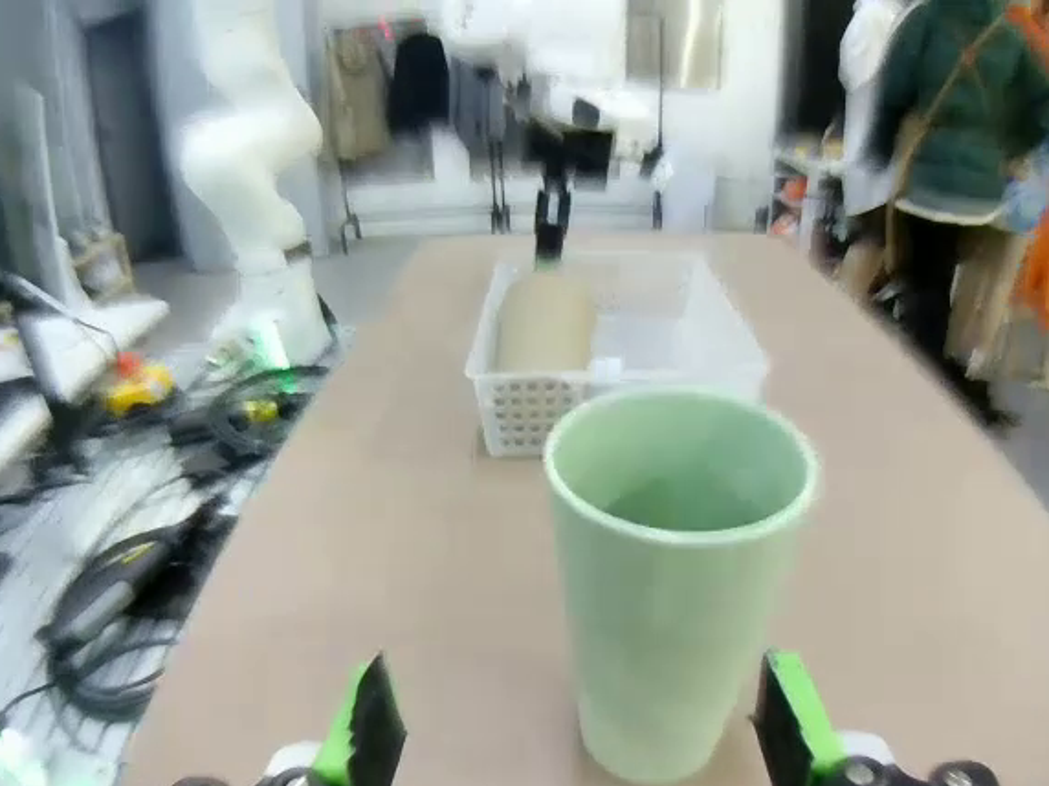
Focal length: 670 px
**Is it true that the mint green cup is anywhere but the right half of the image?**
no

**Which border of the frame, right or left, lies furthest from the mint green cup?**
left

